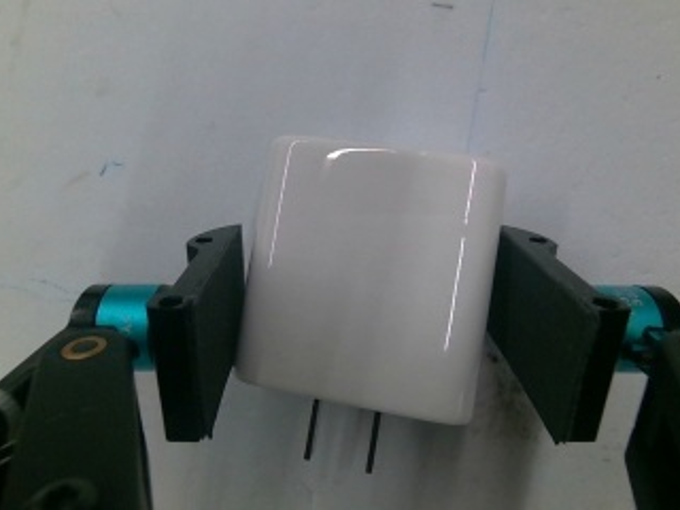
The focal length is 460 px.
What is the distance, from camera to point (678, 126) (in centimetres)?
10.8

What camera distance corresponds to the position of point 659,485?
66 millimetres

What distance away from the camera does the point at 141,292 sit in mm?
76

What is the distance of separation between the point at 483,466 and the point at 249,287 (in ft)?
0.229

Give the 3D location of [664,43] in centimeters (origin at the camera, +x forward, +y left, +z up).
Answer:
(10.9, -7.6, 4.9)

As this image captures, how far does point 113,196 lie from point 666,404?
12.6 cm

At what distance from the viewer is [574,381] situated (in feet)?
0.231

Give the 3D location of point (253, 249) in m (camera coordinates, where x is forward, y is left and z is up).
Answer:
(0.086, 0.016, 0.001)

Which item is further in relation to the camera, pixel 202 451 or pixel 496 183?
pixel 202 451

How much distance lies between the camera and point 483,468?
0.108 m

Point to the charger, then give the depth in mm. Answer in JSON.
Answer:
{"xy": [368, 279], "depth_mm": 80}

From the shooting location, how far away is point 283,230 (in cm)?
8.3

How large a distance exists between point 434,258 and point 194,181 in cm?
7.0

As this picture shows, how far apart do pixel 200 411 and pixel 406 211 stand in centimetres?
4.7

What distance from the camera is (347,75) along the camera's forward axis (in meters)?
0.117

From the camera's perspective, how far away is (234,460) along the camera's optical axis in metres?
0.114

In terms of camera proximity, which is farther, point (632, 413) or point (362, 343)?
point (632, 413)
